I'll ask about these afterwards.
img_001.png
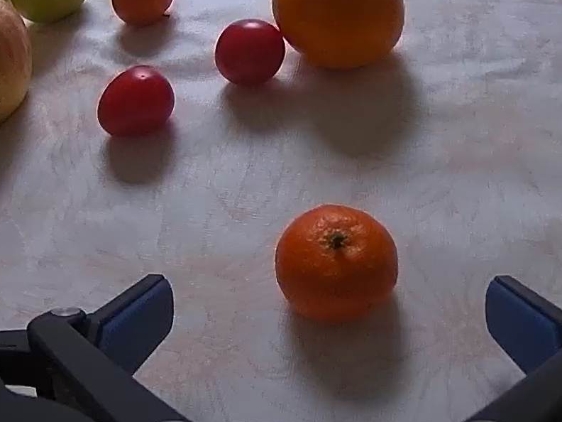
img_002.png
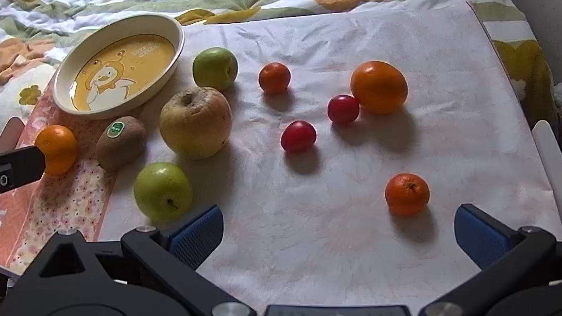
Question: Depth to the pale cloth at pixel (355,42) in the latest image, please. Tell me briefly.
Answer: Roughly 47.4 centimetres.

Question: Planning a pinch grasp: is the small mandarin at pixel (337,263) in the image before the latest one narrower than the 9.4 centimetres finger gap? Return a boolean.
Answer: true

